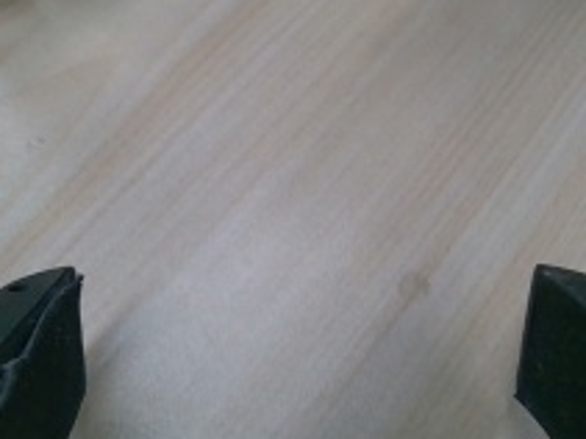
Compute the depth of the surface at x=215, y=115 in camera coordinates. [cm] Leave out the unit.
14.0

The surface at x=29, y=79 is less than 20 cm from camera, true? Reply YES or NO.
YES

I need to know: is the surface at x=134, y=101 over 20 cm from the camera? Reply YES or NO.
NO

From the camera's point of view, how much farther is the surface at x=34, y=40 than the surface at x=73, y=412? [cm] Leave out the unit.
4.6

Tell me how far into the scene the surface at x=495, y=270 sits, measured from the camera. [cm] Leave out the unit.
12.7

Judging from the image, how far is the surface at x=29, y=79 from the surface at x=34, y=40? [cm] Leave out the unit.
1.2

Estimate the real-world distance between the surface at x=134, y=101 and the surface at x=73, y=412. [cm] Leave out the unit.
7.3

